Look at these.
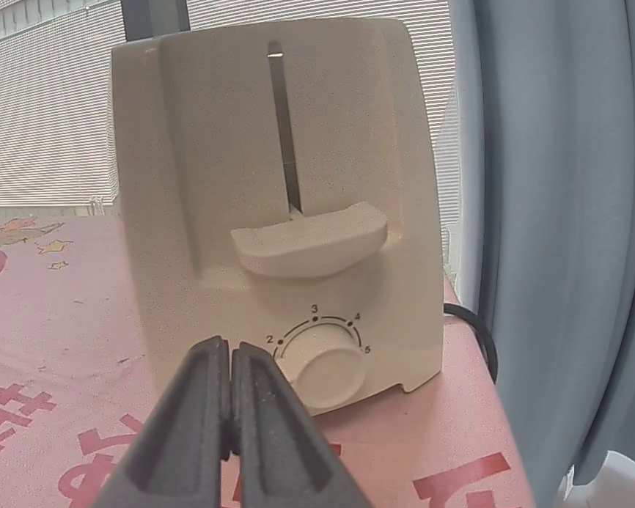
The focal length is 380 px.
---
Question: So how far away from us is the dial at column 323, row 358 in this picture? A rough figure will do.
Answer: Around 13 cm.

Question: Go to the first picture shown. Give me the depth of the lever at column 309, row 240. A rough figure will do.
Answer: Around 12 cm.

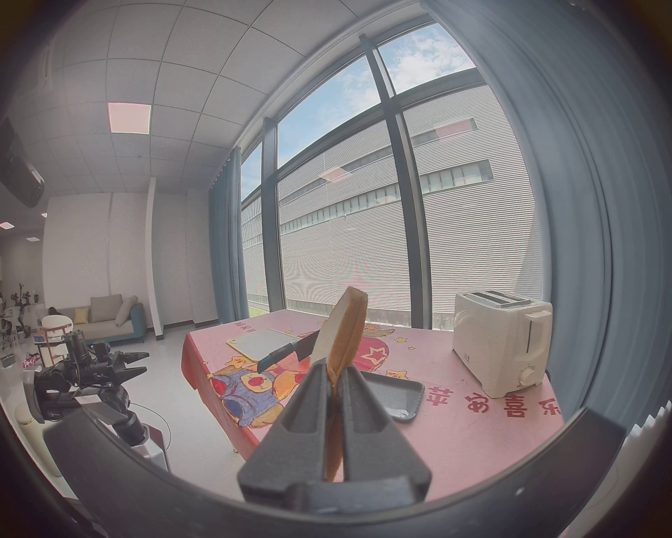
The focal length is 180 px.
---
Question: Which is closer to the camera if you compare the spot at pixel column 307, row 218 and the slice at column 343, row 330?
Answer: The slice at column 343, row 330.

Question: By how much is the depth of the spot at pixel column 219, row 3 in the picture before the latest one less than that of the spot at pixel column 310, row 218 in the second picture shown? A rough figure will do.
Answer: 87 cm.

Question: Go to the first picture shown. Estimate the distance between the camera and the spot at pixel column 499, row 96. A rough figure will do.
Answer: Around 50 cm.

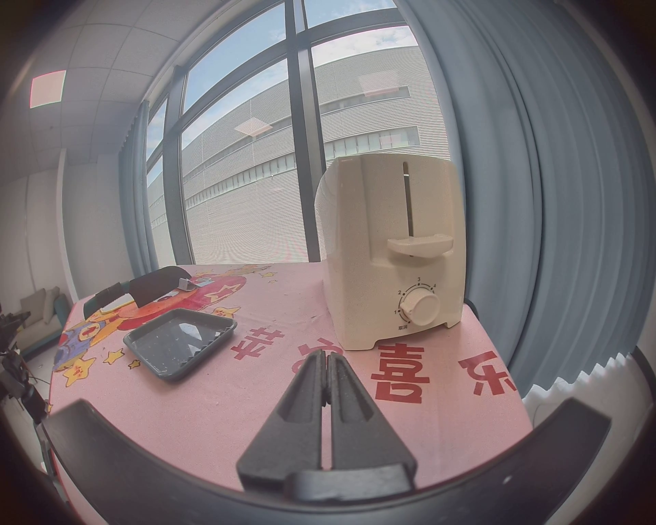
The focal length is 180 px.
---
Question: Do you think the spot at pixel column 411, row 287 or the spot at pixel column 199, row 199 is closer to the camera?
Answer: The spot at pixel column 411, row 287.

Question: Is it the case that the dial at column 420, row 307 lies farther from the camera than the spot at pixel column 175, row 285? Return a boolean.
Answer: False

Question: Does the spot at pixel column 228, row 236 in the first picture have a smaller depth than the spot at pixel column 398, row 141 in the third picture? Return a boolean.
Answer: True

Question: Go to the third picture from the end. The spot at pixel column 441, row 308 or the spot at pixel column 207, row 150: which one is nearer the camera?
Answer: The spot at pixel column 207, row 150.

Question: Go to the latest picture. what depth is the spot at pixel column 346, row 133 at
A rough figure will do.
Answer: Around 73 cm.

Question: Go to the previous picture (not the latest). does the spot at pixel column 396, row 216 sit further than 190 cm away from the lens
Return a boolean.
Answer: False

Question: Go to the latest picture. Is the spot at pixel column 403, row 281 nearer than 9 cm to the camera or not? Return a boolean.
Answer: False

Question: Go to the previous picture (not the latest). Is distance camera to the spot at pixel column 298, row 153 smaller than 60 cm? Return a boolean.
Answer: False

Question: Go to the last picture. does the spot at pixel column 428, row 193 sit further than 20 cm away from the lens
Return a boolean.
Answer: False

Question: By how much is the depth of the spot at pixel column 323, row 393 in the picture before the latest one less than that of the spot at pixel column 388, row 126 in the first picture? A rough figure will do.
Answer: 7 cm.

